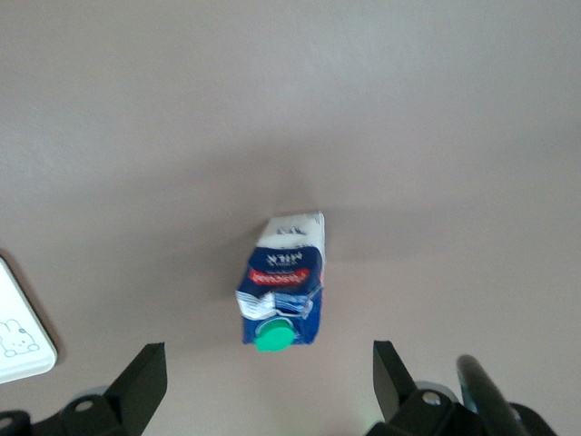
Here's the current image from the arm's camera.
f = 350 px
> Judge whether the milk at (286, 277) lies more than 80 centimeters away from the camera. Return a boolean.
False
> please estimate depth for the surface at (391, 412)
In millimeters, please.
It's roughly 125 millimeters from the lens.
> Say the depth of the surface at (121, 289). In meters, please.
0.526 meters or so.
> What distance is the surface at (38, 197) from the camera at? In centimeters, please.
Estimated at 48.2 centimeters.
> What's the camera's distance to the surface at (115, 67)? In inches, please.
It's about 16.8 inches away.
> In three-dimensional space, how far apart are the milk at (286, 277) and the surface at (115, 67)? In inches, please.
It's about 13.2 inches.
